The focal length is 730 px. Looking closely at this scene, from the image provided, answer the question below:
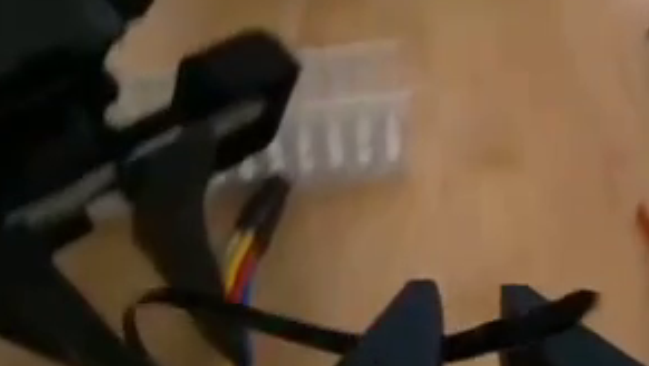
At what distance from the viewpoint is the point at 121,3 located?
0.706 ft

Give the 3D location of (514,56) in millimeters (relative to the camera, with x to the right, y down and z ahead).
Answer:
(116, -77, 440)

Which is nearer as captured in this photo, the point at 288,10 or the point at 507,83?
the point at 507,83

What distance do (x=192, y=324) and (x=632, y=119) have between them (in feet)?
0.82

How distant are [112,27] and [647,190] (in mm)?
259

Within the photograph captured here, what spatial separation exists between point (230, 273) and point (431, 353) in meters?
0.25

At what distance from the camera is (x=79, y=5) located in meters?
0.20

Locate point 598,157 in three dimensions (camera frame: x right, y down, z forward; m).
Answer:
(0.140, -0.013, 0.365)

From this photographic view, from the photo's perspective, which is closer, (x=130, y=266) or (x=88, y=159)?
(x=88, y=159)

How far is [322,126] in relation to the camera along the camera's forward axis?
1.125ft

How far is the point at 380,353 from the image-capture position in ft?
0.27

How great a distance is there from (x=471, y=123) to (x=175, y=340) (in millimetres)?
192

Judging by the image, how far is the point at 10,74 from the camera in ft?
0.63

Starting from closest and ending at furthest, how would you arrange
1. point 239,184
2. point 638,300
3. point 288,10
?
point 638,300 < point 239,184 < point 288,10

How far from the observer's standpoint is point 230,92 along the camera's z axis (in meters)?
0.27

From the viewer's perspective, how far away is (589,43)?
44.4 cm

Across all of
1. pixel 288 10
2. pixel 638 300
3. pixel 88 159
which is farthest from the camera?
pixel 288 10

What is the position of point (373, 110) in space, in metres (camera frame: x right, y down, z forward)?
(0.023, -0.033, 0.339)

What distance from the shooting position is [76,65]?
0.21 meters

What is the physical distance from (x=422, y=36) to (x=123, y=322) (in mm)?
258

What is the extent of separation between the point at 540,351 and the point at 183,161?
0.630ft

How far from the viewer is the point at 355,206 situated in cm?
35.6
